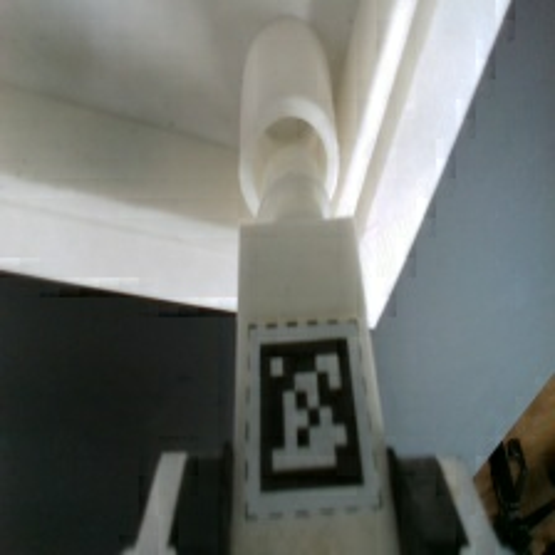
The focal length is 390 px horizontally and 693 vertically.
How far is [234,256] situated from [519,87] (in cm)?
12.0

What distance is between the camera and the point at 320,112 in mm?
122

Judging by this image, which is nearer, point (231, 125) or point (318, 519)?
point (318, 519)

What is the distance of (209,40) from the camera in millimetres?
139

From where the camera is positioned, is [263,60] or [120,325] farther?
[120,325]

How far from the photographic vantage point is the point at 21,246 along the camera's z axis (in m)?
0.141

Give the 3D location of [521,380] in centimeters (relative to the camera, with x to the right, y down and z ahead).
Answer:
(15.6, 3.9, 25.6)

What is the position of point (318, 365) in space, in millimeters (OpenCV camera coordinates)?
(7, 10, 78)

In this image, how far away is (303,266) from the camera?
86mm

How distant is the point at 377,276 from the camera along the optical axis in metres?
0.155

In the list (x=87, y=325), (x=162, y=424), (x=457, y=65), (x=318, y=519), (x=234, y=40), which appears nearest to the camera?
(x=318, y=519)

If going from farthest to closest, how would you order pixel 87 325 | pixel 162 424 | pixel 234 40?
1. pixel 162 424
2. pixel 87 325
3. pixel 234 40

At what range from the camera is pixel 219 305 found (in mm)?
159

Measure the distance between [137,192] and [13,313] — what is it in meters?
0.110

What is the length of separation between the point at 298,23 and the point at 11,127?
0.333 ft

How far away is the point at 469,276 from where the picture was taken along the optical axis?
20.6cm

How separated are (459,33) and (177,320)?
0.507ft

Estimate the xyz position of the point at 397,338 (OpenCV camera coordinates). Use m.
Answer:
(0.067, 0.021, 0.227)

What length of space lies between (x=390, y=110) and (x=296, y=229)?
0.168 ft

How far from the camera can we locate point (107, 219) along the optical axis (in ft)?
0.453

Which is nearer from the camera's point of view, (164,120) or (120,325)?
(164,120)

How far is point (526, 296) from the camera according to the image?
0.216 m
